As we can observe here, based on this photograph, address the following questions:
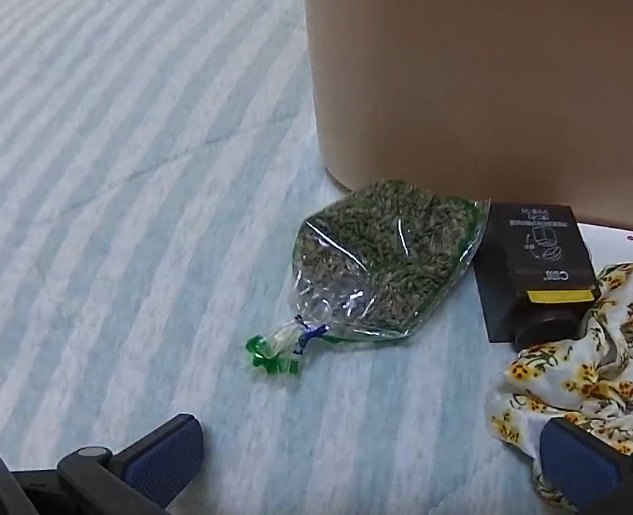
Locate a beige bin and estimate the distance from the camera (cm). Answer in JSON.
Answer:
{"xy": [546, 74], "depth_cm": 14.6}

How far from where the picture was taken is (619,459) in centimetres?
8.9

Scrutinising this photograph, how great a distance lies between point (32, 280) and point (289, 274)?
0.349 feet

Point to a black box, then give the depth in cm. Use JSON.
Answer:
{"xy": [538, 267], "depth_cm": 15.4}

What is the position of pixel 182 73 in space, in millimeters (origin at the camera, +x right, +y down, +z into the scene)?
(-75, -100, 263)

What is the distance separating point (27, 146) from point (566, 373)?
26.1cm

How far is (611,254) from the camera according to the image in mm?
176

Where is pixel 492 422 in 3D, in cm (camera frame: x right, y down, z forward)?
(5.6, 5.3, 15.3)

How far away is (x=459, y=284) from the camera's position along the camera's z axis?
7.23 inches

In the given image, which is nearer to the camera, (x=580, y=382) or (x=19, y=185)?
(x=580, y=382)

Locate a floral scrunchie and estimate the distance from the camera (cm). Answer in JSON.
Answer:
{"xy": [587, 370], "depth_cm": 13.2}

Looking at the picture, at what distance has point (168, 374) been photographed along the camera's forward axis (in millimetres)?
164

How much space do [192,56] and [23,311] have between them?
0.169 metres

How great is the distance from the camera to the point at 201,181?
0.216m

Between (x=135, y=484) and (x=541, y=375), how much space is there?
11.4 cm

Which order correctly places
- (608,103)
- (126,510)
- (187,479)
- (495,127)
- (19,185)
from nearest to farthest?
1. (126,510)
2. (187,479)
3. (608,103)
4. (495,127)
5. (19,185)

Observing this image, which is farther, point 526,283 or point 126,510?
point 526,283

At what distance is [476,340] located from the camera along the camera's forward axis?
0.171 m

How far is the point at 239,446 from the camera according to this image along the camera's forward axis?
0.494ft

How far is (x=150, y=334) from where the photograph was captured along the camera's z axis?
173 mm
